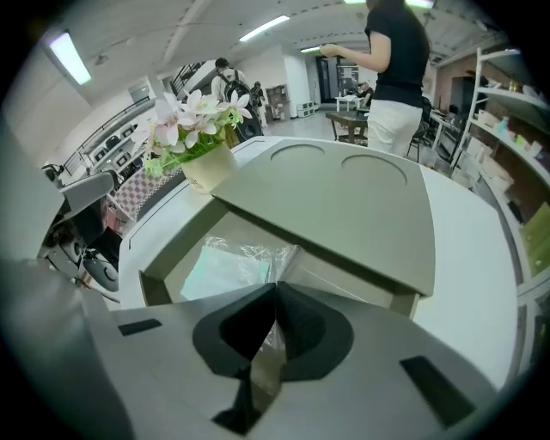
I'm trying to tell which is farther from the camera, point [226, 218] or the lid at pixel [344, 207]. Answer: point [226, 218]
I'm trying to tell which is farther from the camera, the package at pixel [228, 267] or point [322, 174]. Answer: point [322, 174]
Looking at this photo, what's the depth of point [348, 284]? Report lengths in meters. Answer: 0.098 meters
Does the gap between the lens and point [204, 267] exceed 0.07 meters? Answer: yes
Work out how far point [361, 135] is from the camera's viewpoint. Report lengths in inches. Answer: 53.1 inches
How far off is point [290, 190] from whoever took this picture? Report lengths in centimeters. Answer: 12.8 centimeters
